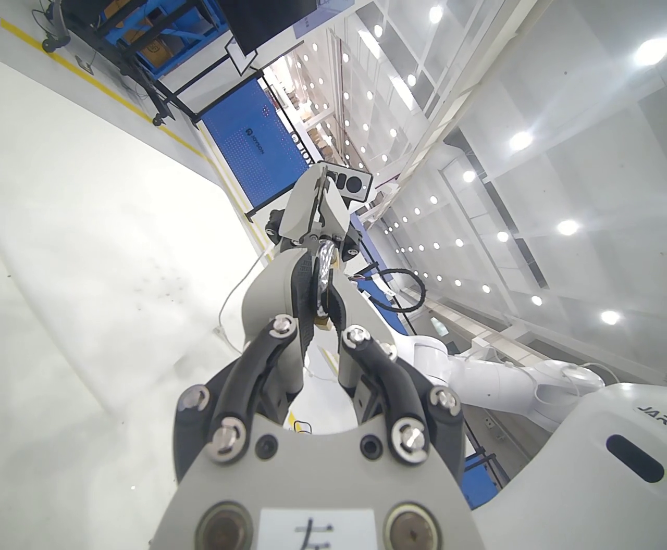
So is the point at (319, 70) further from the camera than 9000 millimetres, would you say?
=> No.
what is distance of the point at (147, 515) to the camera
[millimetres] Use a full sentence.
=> In camera coordinates, the point at (147, 515) has a depth of 183 millimetres.
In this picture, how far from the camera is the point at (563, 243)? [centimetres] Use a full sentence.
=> The point at (563, 243) has a depth from the camera of 340.5 centimetres.
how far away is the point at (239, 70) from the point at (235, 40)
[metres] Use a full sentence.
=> The point at (235, 40) and the point at (239, 70) are 0.535 metres apart.
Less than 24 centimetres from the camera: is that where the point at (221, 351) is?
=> No.
